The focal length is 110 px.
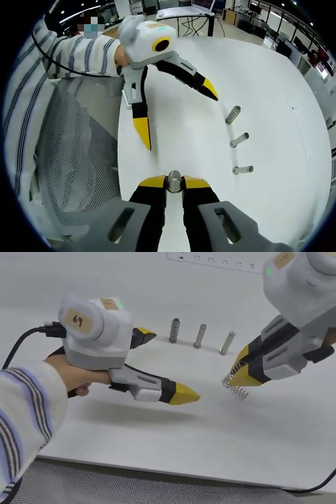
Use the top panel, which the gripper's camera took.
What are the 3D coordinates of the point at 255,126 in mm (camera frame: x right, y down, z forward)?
(206, -4, 218)

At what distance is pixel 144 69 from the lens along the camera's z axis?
15.3cm

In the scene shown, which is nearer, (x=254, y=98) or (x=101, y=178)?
(x=101, y=178)

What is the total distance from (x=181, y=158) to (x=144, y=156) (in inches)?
2.99

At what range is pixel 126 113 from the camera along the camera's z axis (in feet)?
0.870

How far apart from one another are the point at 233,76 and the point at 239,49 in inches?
10.39

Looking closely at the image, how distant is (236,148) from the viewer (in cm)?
20.6

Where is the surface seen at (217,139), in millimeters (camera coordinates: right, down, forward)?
(95, 24, 218)

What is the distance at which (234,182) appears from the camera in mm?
180

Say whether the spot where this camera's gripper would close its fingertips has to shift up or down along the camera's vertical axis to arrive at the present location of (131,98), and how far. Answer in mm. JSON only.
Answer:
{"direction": "up", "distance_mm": 104}

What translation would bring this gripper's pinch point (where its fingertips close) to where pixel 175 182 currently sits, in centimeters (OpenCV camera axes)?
(0.0, -0.6, -2.0)

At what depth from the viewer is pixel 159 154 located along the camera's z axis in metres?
0.219

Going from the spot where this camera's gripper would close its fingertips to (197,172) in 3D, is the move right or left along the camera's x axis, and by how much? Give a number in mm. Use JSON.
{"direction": "right", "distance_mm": 44}

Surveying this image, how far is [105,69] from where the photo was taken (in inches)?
7.43

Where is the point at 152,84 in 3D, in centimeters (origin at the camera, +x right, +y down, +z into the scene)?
(-5.5, -12.3, 29.3)

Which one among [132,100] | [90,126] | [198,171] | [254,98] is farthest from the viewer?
[254,98]

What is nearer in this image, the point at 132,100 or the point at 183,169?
the point at 132,100

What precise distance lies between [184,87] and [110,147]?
24.8 centimetres

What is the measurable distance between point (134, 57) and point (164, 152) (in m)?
0.177

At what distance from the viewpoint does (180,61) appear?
0.178 meters

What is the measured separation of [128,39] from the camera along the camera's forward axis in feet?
0.338

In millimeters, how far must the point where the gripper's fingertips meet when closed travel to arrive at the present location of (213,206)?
77

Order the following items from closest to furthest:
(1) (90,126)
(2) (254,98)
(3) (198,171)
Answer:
(3) (198,171), (1) (90,126), (2) (254,98)

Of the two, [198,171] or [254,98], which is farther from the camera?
[254,98]

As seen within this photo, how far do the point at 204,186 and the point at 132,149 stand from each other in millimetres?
184

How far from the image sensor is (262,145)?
0.199 metres

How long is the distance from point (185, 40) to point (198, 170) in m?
0.537
